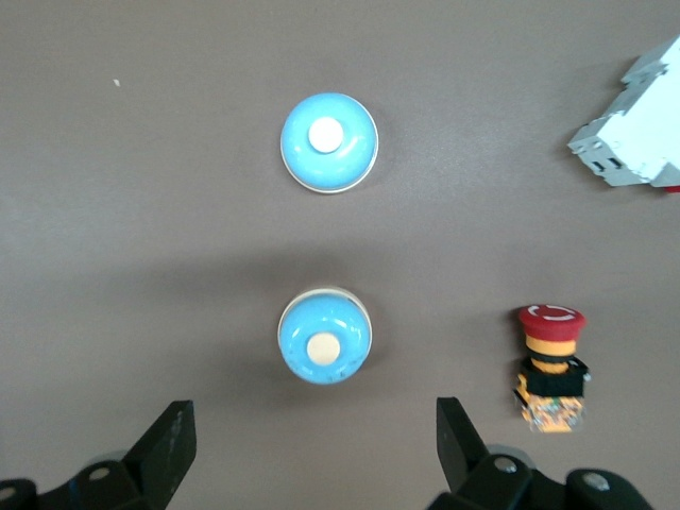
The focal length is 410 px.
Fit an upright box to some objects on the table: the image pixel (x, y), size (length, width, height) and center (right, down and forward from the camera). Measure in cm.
blue round lid: [329, 141], [5.6, 5.6, 4.0], [-0.6, -6.8, 25.6] cm
red emergency stop button: [555, 323], [3.4, 1.7, 3.2], [13.5, 4.3, 26.6] cm
blue round lid: [325, 335], [5.7, 5.6, 3.8], [-0.9, 5.1, 26.9] cm

